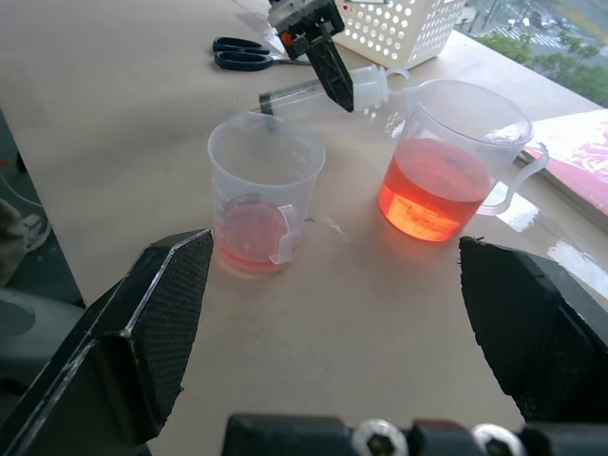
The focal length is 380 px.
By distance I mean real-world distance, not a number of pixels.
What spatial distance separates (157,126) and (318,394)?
0.27 meters

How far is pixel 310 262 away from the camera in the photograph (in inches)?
10.71

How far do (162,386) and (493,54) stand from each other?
0.74 metres

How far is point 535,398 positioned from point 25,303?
38.2cm

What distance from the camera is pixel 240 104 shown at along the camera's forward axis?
39.5 centimetres

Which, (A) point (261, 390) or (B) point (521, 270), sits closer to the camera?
(B) point (521, 270)

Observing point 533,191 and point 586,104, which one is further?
point 586,104

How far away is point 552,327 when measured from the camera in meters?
0.07

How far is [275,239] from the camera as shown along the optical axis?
24.9 cm

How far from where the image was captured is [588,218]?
361 millimetres

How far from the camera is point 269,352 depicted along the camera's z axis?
0.22m

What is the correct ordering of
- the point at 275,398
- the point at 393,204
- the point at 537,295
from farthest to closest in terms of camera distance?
the point at 393,204 > the point at 275,398 > the point at 537,295

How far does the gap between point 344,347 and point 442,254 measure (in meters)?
0.12

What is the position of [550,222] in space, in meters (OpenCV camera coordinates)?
(0.245, -0.001, 0.349)

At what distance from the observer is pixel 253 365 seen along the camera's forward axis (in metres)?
0.21

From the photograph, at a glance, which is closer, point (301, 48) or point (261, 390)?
point (261, 390)

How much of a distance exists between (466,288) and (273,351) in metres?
0.15

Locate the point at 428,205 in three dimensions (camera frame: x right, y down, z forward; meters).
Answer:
(0.102, -0.014, 0.281)

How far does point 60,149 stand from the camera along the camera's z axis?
0.31 m

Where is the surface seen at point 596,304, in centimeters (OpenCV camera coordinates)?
(5.3, 1.4, 6.4)

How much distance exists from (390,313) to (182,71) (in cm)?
35.4

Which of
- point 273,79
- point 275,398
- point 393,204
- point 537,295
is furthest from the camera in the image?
point 273,79

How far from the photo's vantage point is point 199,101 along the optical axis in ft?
1.27
